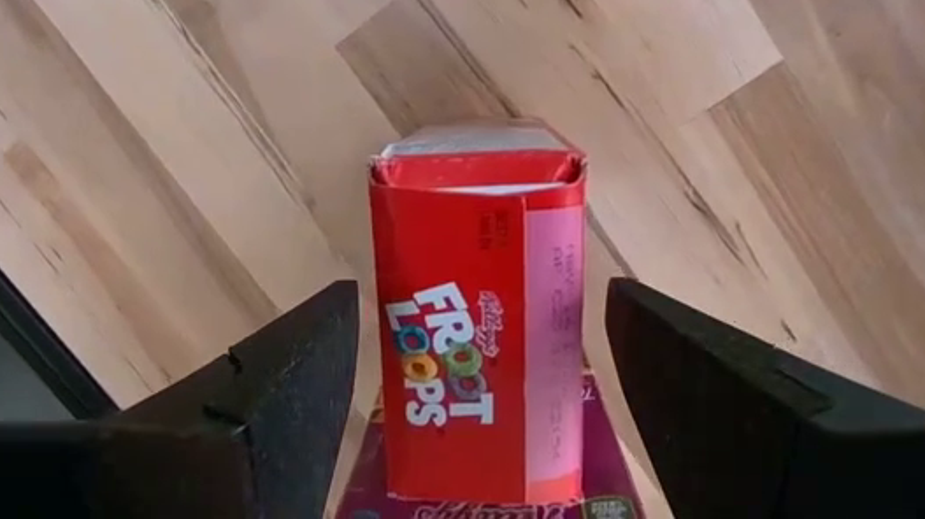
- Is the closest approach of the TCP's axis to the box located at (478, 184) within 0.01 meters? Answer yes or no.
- No
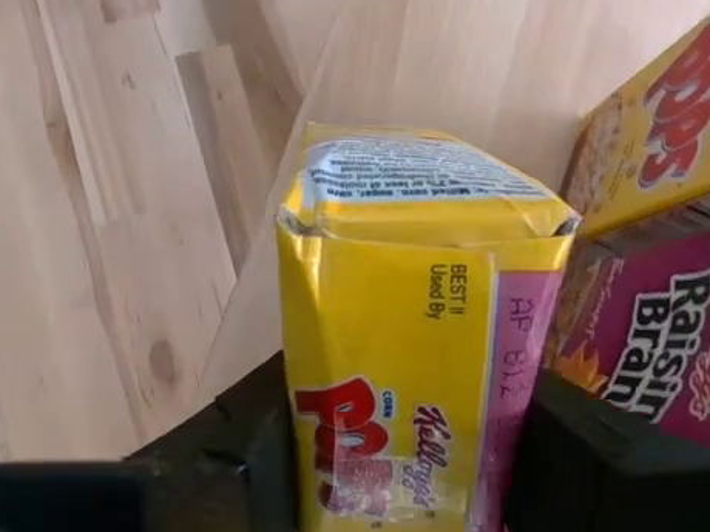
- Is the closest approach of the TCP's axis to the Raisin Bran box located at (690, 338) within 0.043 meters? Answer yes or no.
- No
